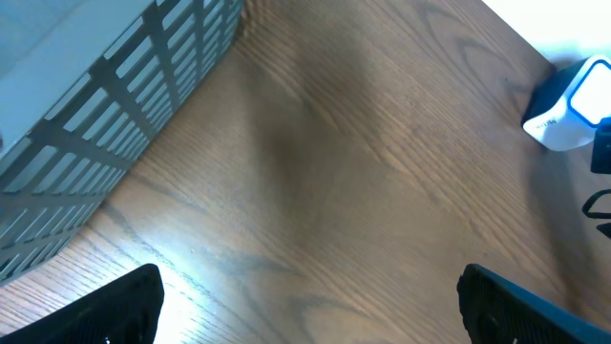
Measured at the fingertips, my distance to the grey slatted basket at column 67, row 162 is 6.9in.
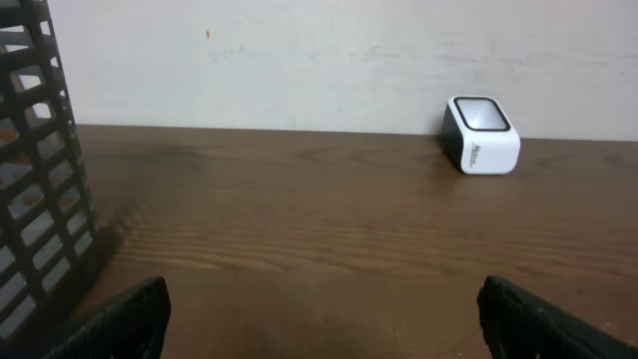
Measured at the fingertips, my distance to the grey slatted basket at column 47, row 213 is 9.6in.
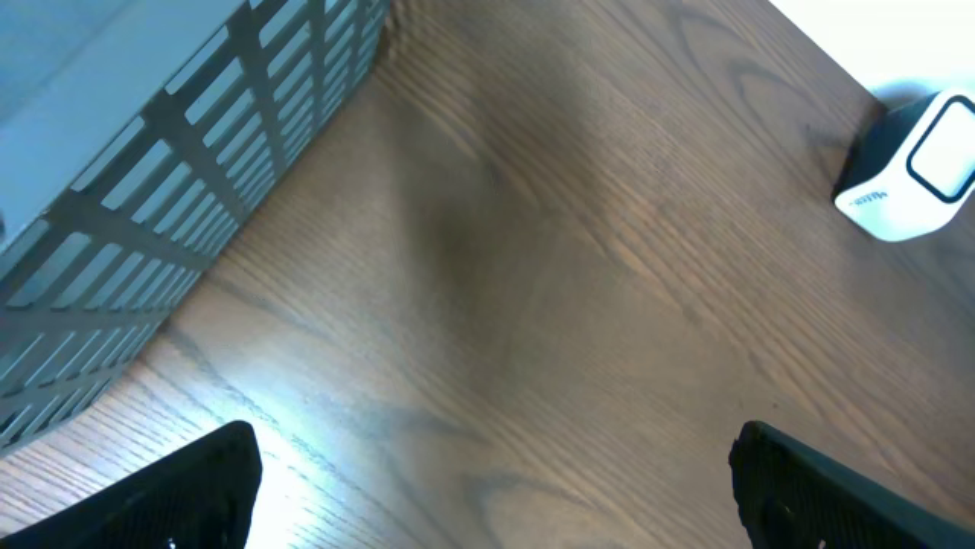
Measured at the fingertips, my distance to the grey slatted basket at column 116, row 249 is 6.8in.
